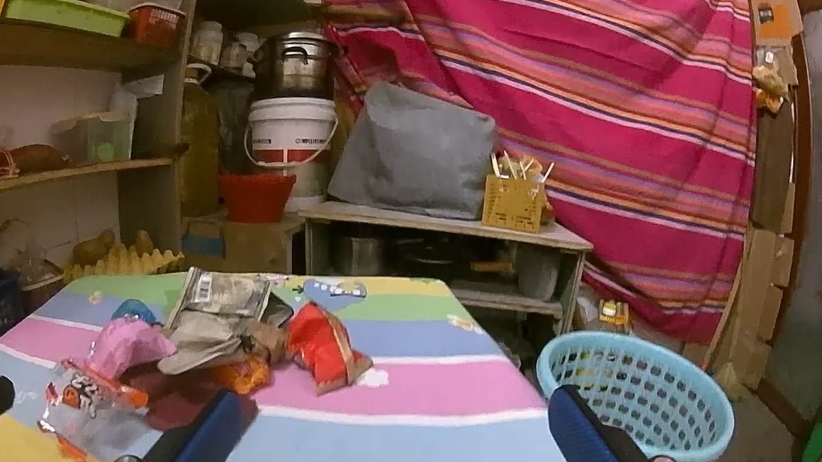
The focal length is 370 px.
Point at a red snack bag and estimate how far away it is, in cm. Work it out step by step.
Pixel: (322, 345)
Edge pixels: (294, 315), (351, 384)
Size in pixels = √((351 − 294)² + (384 − 315)²) = 89 px
Actual size ≈ 8.9 cm
Depth = focal length × actual size ÷ size in pixels = 370 × 8.9 ÷ 89 = 37.0 cm
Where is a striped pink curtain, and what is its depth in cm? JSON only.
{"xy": [543, 33], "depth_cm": 101.9}
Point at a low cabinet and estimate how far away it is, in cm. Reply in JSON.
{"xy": [439, 245], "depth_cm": 107.3}
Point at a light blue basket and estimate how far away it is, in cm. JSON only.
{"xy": [634, 395], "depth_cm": 42.9}
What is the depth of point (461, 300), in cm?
101.1
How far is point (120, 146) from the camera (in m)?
0.687
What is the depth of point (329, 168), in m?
1.206
